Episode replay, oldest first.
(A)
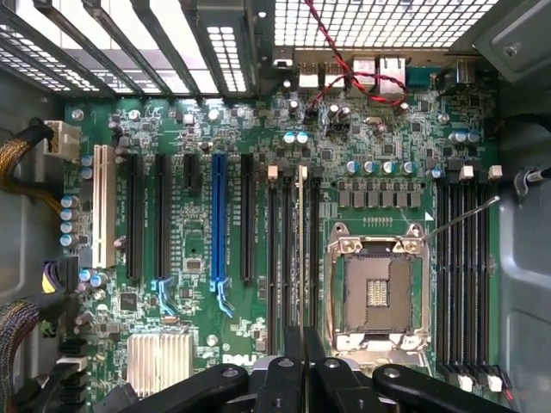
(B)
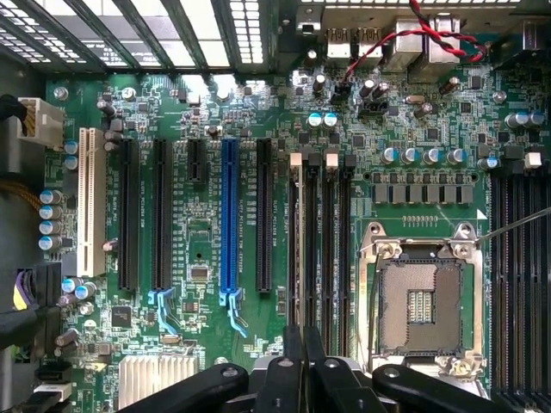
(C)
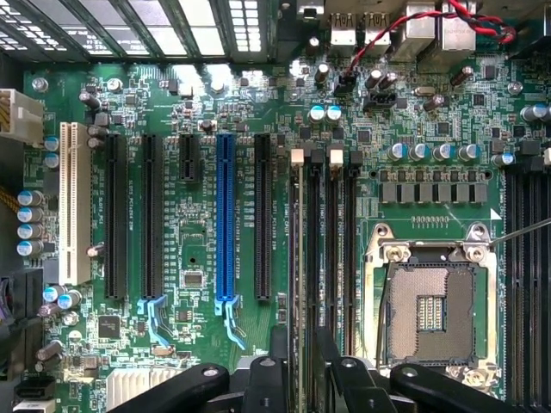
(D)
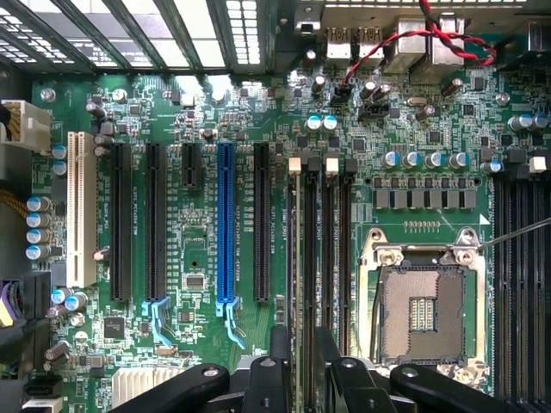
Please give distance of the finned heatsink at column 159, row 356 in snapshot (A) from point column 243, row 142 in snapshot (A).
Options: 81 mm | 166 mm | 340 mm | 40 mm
166 mm
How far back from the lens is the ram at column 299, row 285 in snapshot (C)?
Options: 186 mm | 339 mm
186 mm
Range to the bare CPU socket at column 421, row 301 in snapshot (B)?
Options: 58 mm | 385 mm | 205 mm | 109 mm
205 mm
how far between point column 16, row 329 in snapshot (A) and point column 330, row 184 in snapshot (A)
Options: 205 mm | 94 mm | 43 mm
205 mm
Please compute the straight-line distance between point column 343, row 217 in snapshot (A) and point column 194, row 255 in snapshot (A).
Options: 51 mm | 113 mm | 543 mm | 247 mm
113 mm
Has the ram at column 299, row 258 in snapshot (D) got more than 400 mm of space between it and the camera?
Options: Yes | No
No
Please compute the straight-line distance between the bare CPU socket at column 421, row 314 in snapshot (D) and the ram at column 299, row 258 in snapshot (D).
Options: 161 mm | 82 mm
82 mm
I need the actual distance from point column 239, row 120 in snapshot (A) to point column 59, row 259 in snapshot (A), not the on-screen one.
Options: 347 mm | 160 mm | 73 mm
160 mm
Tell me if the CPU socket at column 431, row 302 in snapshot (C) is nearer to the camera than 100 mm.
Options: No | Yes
No
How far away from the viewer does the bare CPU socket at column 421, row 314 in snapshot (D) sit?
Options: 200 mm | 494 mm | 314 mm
200 mm
